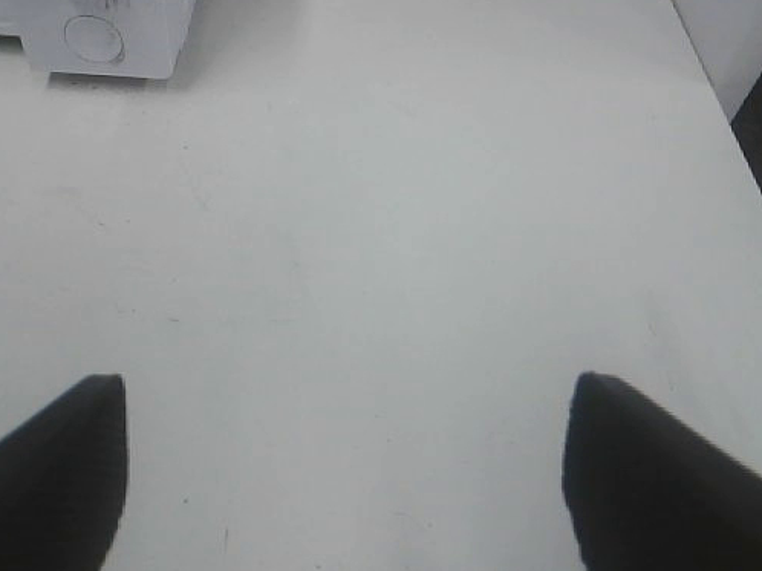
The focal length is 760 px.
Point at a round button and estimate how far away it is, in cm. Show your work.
Pixel: (94, 37)
Opposite edges: (65, 39), (121, 39)
Span in the image = 121 - 65 = 56 px
Actual span: about 3.5 cm
Depth = focal length * actual span / span in the image = 760 * 3.5 / 56 = 47.5 cm
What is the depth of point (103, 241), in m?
0.439
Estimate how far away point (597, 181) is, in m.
0.500
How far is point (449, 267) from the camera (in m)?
0.444
